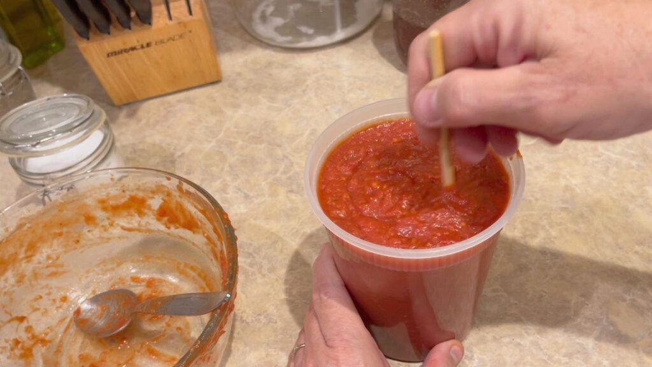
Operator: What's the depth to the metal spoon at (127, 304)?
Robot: Around 513 millimeters
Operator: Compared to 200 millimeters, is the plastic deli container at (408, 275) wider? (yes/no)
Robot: No
